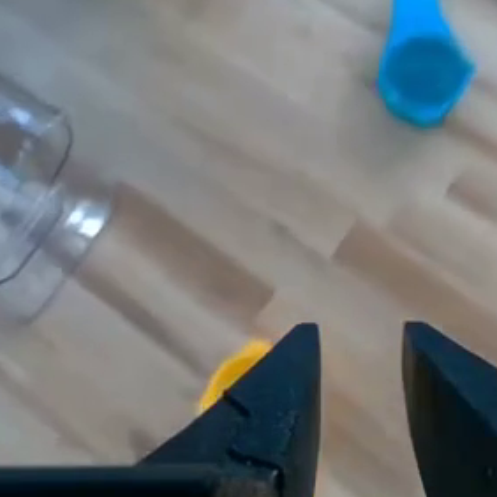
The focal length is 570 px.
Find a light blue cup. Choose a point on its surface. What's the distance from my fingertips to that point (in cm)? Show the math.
Where the fingertips would meet: at (368, 345), depth ≈ 10.9 cm
Light blue cup: at (425, 64), depth ≈ 44.1 cm
Forward = object depth − fingertip depth = 44.1 − 10.9 = 33.2 cm
Right of the fingertips ≈ 7.7 cm
Down from the fingertips ≈ -16.1 cm
Straight-line distance = √(forward² + right² + down²) = √(33.2² + 7.7² + (-16.1)²) = 37.7 cm
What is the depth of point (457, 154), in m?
0.450
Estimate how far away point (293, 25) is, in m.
0.488
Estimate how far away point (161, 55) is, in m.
0.496
